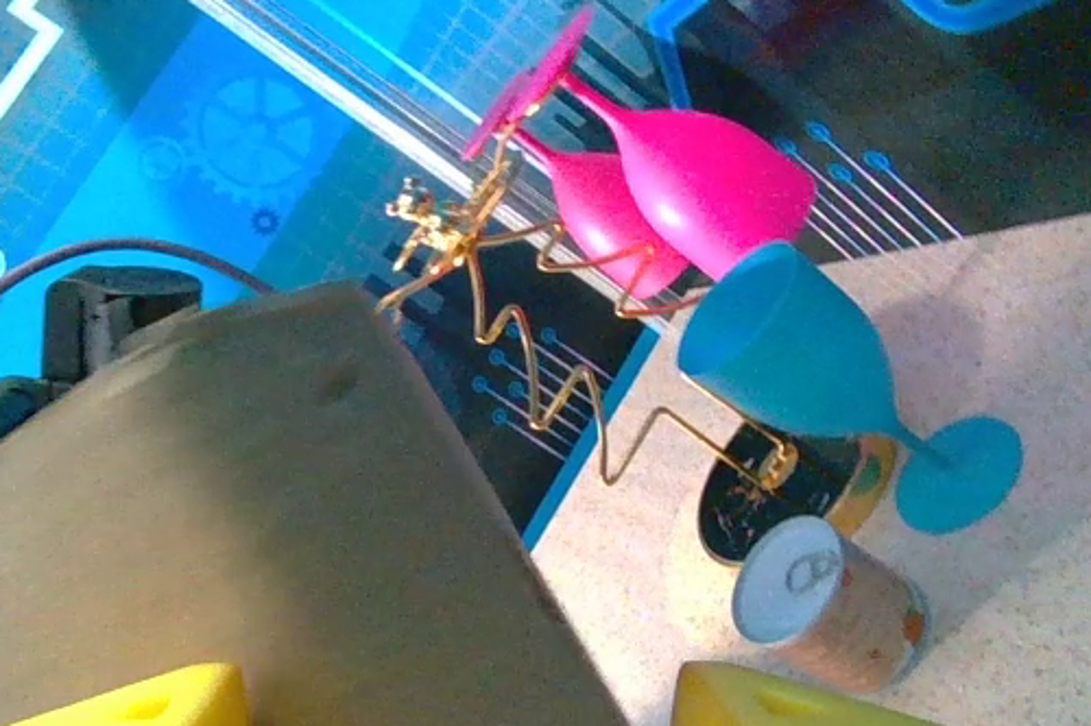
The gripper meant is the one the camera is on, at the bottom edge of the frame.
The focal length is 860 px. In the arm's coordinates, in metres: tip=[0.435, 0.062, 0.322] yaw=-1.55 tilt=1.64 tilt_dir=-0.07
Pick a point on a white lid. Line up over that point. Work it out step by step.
White lid: pixel (788, 576)
Spot straight below the gripper: below the picture
Error right in the picture ≈ -0.044 m
Error up in the picture ≈ 0.315 m
Picture right, in the arm's axes = (cos(yaw), sin(yaw)) = (cos(-1.55), sin(-1.55)) = (0.021, -1.000)
Picture up, in the arm's axes = (-sin(yaw), cos(yaw)) = (1.000, 0.021)
Move = error right * picture right + error up * picture up = -0.044 * (0.021, -1.000) + 0.315 * (1.000, 0.021) = (0.314, 0.051) m
New position = tip + move = (0.435, 0.062) + (0.314, 0.051) = (0.749, 0.113) m
Distance to move = sqrt(0.314^2 + 0.051^2) = 0.318 m
Lined up before moving (within 0.02 m)? 0.318 >= 0.02, so no
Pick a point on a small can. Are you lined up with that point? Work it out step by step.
Small can: pixel (832, 609)
Spot straight below the gripper: below the picture
Error right in the picture ≈ -0.036 m
Error up in the picture ≈ 0.278 m
Picture right, in the arm's axes = (cos(yaw), sin(yaw)) = (cos(-1.55), sin(-1.55)) = (0.021, -1.000)
Picture up, in the arm's axes = (-sin(yaw), cos(yaw)) = (1.000, 0.021)
Move = error right * picture right + error up * picture up = -0.036 * (0.021, -1.000) + 0.278 * (1.000, 0.021) = (0.277, 0.042) m
New position = tip + move = (0.435, 0.062) + (0.277, 0.042) = (0.712, 0.104) m
Distance to move = sqrt(0.277^2 + 0.042^2) = 0.280 m
Lined up (within 0.02 m)? 0.280 >= 0.02, so no
